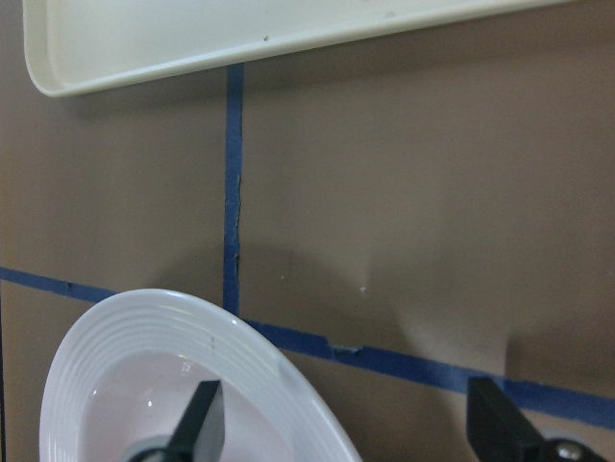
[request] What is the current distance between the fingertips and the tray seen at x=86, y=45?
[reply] 24.8 cm.
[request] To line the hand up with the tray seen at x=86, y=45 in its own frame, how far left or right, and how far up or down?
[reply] Left by 14.6 cm, up by 15.6 cm.
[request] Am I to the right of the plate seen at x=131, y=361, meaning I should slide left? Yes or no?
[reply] Yes.
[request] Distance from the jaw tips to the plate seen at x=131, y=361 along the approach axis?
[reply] 5.8 cm.
